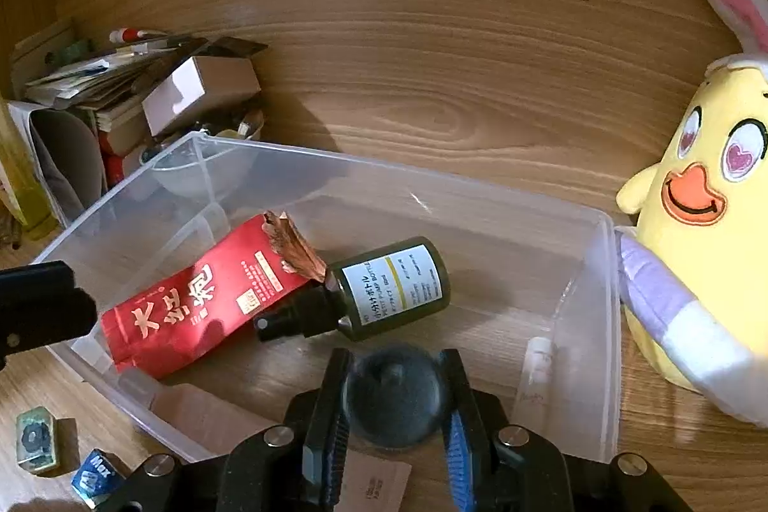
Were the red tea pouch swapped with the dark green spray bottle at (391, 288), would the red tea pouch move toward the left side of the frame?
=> no
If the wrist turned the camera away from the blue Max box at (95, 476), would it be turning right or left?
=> right
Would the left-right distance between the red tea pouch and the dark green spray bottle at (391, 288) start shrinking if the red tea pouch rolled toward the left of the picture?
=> no
